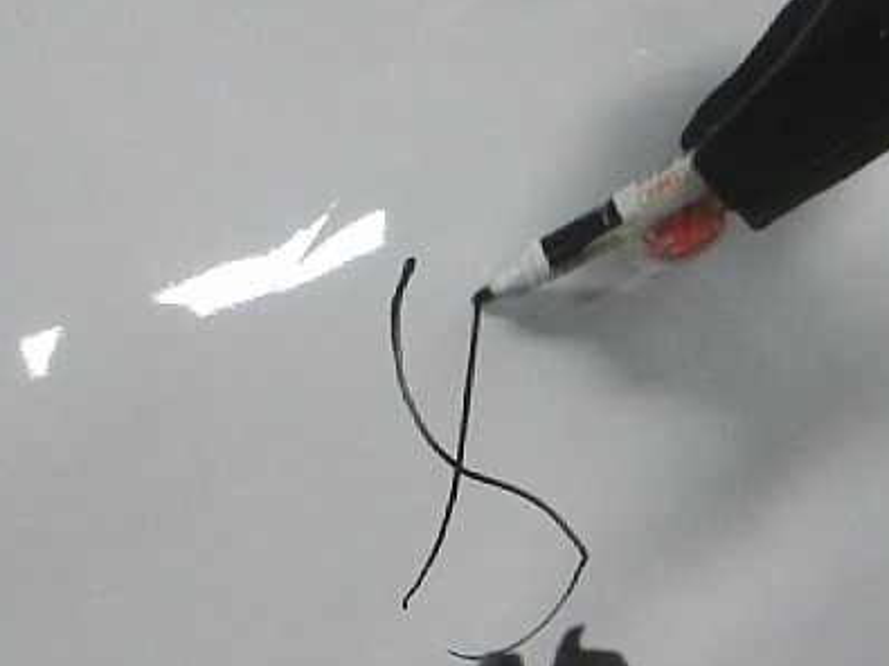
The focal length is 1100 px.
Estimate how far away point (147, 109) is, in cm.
32.8
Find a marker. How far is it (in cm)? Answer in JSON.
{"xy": [649, 199], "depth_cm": 34.5}
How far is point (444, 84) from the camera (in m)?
0.37
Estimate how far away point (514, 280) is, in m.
0.37
